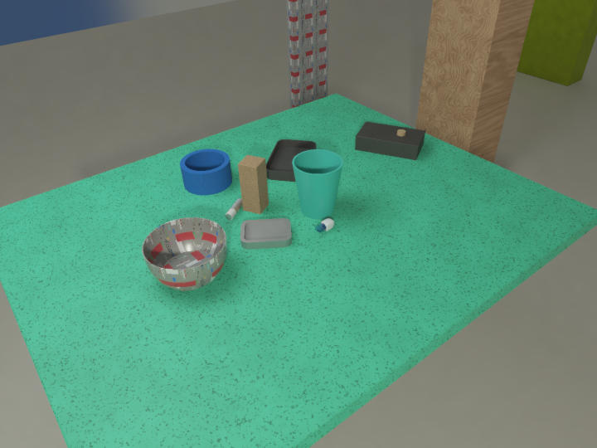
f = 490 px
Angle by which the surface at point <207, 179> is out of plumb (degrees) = 0°
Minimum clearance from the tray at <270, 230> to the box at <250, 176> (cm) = 3.4 centimeters
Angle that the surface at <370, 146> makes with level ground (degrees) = 90°
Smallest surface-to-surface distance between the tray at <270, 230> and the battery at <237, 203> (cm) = 3.1 centimeters
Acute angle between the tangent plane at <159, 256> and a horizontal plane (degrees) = 64°
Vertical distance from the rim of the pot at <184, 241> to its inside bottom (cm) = 5.5 centimeters
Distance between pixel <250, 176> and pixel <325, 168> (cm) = 13.5 centimeters
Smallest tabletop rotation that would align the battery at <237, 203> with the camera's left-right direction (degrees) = 71°
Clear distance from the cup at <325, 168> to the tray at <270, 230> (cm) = 3.8 centimeters
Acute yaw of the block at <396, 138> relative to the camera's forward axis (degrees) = 66°
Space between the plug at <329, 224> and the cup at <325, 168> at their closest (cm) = 1.7 centimeters
